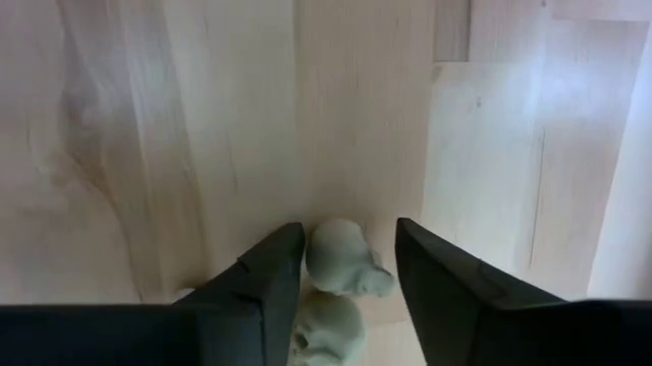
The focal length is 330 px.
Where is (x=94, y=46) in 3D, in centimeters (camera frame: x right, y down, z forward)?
(-5.5, -3.2, 7.9)

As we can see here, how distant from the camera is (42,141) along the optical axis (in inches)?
3.20

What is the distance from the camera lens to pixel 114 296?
0.314 ft

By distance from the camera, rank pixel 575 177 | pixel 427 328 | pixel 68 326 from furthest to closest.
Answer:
pixel 575 177 → pixel 427 328 → pixel 68 326

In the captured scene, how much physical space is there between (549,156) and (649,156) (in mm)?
52

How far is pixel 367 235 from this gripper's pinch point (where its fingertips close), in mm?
5

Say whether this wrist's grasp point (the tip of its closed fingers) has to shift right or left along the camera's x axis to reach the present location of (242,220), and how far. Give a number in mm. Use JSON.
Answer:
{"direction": "left", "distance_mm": 35}

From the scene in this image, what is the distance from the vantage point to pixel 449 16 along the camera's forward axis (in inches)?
3.90

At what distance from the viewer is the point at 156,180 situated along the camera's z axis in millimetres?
90

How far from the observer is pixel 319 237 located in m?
0.100

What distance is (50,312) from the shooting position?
0.035m

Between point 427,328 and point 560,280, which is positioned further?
point 560,280

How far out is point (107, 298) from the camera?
3.75 inches

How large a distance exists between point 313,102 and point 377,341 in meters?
0.091

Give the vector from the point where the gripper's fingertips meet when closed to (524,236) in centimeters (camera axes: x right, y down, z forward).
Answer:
(6.8, 0.3, 2.0)

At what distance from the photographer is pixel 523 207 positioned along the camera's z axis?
4.94 inches

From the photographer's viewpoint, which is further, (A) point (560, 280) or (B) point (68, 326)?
(A) point (560, 280)

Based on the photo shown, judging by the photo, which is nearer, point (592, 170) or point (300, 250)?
point (300, 250)

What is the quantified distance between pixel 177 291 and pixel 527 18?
0.456 ft

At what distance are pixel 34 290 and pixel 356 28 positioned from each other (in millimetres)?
115

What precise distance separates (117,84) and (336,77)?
0.187 ft

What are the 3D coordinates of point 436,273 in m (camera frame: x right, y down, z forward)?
(0.026, 0.021, 0.077)

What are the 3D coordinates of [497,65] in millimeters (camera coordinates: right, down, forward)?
(56, -37, 107)

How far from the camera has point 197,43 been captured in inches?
3.32

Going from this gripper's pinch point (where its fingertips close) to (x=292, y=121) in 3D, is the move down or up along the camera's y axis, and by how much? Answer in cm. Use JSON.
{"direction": "up", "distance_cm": 3.5}

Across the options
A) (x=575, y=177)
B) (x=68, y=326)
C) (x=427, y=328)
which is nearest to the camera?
(x=68, y=326)
